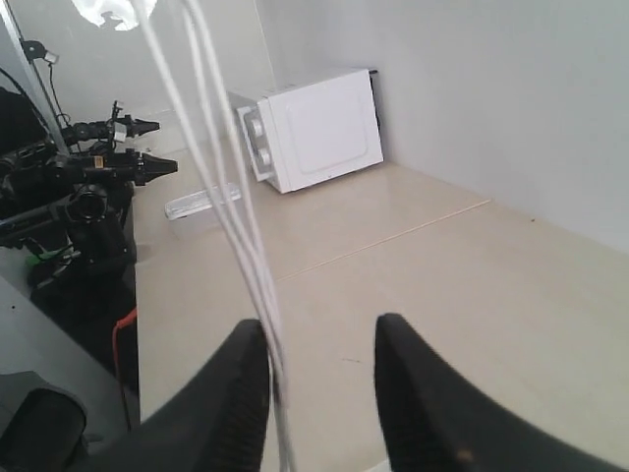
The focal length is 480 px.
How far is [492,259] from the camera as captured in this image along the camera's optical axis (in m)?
0.77

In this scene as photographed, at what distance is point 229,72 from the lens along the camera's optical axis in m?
2.00

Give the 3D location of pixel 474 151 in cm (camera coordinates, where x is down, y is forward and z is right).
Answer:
(-12.5, 94.6, 31.3)

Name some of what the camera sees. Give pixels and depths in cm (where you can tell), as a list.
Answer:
- cable strands (231, 216)
- white microwave-like box (310, 128): 116.7 cm

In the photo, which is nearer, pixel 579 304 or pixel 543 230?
pixel 579 304

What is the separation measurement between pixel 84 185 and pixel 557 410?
3.031ft

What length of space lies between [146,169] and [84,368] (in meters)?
0.53

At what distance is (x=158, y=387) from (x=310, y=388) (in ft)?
0.70

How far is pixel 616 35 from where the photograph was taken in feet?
1.97

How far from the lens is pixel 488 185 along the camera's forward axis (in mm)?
941

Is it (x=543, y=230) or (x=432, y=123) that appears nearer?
(x=543, y=230)

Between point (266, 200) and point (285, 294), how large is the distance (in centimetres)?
46.3

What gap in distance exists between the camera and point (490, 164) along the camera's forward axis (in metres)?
0.91

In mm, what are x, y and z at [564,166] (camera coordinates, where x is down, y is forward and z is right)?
(-76, 751, 386)

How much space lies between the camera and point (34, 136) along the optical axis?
200.3 cm

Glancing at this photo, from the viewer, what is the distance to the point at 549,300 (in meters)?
0.66

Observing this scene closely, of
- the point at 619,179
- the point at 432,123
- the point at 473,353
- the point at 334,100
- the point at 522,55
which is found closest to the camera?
the point at 473,353

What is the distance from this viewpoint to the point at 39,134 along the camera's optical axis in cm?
202.6
